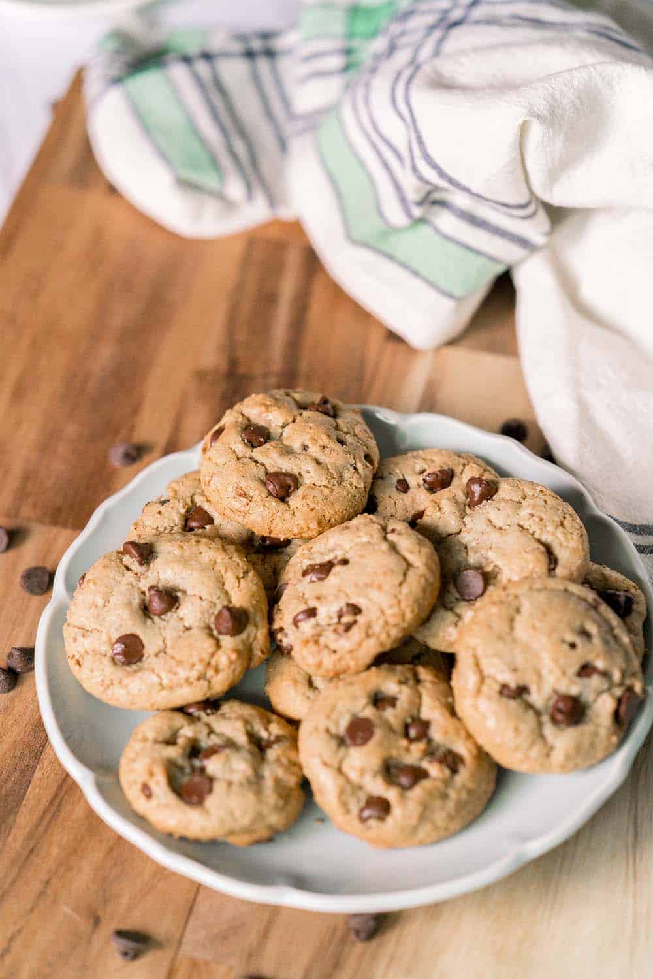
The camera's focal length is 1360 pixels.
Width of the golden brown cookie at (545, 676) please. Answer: 6.8 centimetres
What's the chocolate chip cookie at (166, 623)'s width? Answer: 7.7 centimetres
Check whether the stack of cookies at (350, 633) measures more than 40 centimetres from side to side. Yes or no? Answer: no
